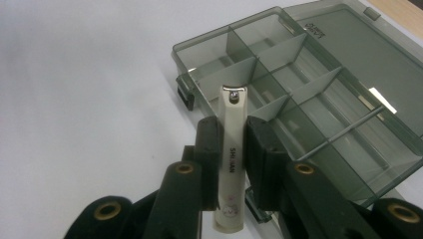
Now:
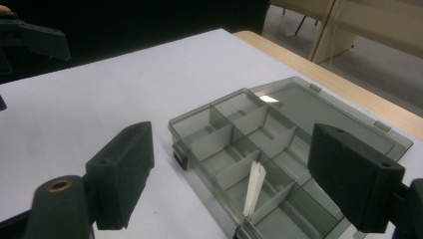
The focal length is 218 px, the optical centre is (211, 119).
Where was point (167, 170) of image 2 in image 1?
[169, 108]
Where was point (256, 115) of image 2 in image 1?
[289, 46]
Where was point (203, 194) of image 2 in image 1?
hidden
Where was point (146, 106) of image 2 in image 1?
[147, 23]
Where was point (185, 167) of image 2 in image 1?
[190, 107]
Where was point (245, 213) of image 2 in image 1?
hidden
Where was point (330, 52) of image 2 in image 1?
out of view
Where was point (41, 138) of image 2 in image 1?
[21, 57]
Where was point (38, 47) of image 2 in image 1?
moved
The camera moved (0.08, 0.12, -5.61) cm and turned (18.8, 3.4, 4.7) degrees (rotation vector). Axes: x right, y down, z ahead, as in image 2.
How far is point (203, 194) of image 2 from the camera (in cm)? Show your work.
In image 1: hidden, so can't triangulate
Depth ≈ 24.3 cm
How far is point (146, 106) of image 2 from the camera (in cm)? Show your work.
In image 1: (147, 23)
Lens distortion: small
Corrected for the turn = (147, 23) rotated by (-18.8, -3.4, -4.7) degrees = (134, 105)
Disparity in x = 134 - 146 = -12 px
Pixels from centre = 134 - 211 = -77 px
Depth = (focal length * move right - pixels from centre * move ahead) / disparity = (218 * 0.08 - (-77) * (-5.61)) / (-12) = (17.44 - 431.97) / (-12) = -414.53 / (-12) = 34.5 cm
